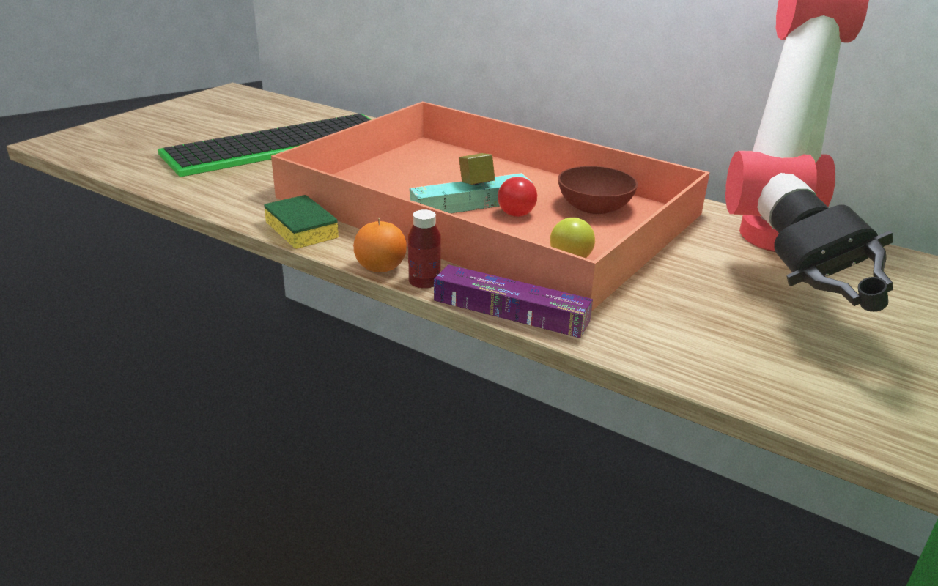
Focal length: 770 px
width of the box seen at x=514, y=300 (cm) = 5.1
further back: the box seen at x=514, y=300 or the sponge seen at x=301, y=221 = sponge
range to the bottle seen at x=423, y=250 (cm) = 103.5
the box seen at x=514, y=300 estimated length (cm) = 21.0
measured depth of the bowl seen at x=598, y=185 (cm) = 134.3
